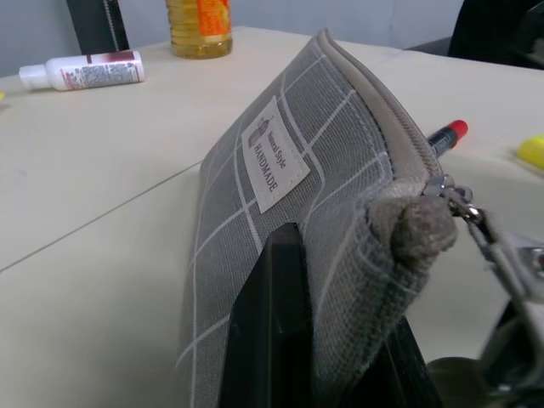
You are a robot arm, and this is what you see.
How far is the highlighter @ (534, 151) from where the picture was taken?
The camera is 26.2 cm from the highlighter @ (534, 151).
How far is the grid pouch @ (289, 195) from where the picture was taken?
The camera is 11.3 cm from the grid pouch @ (289, 195).
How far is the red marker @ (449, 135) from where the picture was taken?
The camera is 28.2 cm from the red marker @ (449, 135).
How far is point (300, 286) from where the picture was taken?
The camera is 6.6 cm from point (300, 286).
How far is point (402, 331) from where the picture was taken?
The camera is 6.2 cm from point (402, 331).
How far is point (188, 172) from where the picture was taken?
The camera is 26.5 cm from point (188, 172).
